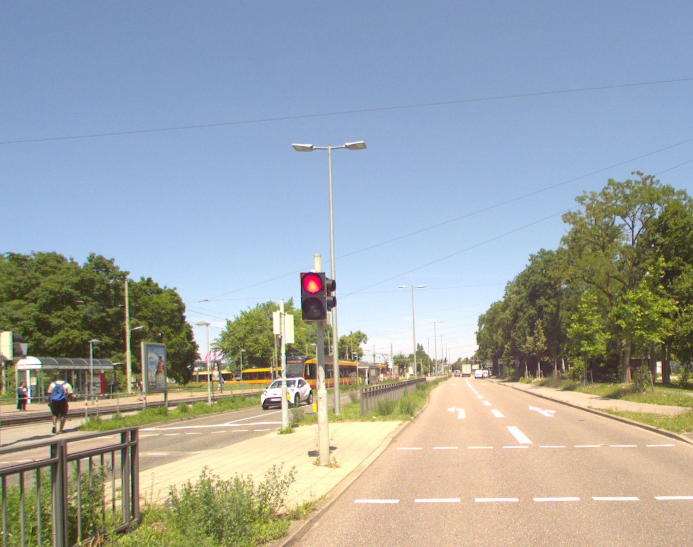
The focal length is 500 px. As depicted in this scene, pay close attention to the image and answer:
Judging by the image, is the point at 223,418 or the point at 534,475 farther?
the point at 223,418

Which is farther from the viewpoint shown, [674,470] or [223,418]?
[223,418]

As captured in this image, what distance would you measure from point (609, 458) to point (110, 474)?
692cm

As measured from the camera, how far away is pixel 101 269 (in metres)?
63.6

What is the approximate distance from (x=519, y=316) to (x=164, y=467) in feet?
177

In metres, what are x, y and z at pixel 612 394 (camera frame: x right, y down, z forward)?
(12.44, 5.39, 20.94)

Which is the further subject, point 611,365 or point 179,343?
point 179,343

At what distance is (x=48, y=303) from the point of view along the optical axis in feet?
192

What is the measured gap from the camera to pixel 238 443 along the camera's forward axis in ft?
37.9

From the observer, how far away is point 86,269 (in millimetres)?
60397

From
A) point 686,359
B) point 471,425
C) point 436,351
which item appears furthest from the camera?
point 436,351

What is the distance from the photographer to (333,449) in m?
9.36

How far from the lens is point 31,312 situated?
57.3m

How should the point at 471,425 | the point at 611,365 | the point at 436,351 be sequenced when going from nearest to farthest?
the point at 471,425, the point at 611,365, the point at 436,351

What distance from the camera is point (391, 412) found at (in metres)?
15.2

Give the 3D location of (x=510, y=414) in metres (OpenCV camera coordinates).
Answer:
(5.50, 4.61, 15.62)

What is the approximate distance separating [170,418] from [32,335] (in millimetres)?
42712

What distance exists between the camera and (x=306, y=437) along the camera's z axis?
11.2m

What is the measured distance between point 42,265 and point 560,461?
67851 millimetres

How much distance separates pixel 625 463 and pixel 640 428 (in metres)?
4.79

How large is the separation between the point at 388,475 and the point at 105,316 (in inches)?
2547

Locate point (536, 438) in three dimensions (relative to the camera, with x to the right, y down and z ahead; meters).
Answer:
(4.07, 3.44, 9.79)

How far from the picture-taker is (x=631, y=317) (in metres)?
19.9
